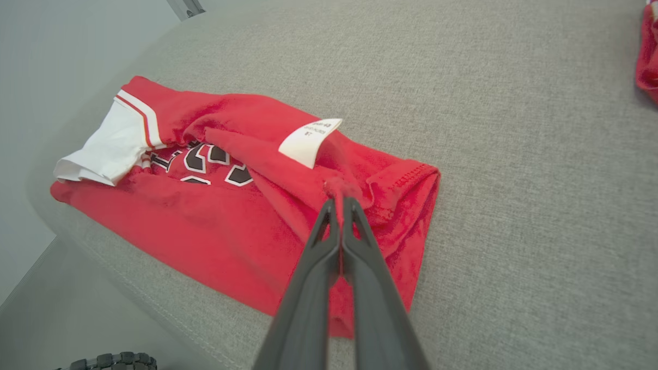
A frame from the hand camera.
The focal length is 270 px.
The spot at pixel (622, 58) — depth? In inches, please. The spot at pixel (622, 58) sits about 7 in away.
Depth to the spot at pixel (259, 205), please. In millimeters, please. That's 197 mm.
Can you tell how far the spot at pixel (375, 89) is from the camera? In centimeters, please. Roughly 24 cm from the viewpoint.
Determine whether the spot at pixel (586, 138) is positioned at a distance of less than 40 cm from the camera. yes
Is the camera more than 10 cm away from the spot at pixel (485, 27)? yes
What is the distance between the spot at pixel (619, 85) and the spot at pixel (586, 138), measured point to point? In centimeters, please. Best guess: 6 cm.
